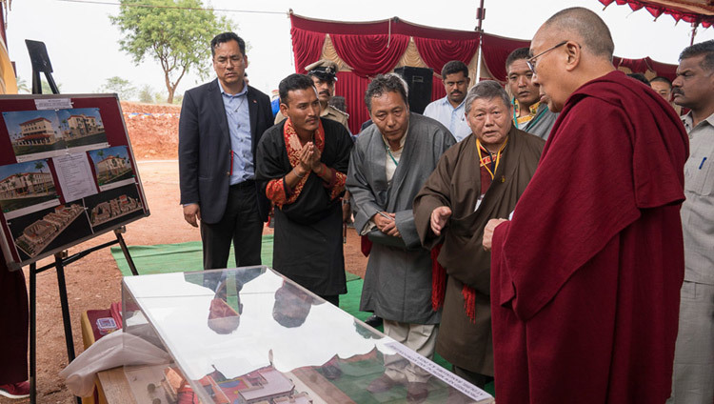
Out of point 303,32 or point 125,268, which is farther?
point 303,32

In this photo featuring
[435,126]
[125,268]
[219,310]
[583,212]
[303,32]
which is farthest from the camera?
[303,32]

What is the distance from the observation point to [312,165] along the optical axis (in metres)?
2.51

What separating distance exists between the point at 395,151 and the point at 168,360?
4.55 ft

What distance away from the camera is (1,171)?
200cm

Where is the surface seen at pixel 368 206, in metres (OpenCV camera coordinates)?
(0.06, 0.02, 2.38)

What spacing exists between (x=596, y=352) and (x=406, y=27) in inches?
362

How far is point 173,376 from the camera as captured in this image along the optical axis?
58.7 inches

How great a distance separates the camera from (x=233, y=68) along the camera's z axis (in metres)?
2.99

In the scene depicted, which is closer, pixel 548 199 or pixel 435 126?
pixel 548 199

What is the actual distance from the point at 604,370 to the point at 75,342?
3075 millimetres

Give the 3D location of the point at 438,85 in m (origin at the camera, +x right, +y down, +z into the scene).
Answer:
(1.68, -2.41, 10.49)

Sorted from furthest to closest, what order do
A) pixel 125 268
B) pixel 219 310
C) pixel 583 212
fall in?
pixel 125 268, pixel 219 310, pixel 583 212

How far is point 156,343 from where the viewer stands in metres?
1.66

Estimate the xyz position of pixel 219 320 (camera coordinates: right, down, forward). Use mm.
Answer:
(-467, 402, 1724)

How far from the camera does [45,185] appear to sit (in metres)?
2.17

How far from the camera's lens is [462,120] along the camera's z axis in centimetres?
384

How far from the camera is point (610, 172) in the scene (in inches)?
46.3

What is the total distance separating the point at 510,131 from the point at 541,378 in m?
1.13

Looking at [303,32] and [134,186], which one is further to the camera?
[303,32]

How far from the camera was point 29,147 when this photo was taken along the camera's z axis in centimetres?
212

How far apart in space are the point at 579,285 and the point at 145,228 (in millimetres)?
6552

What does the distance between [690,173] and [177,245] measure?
5.10 meters
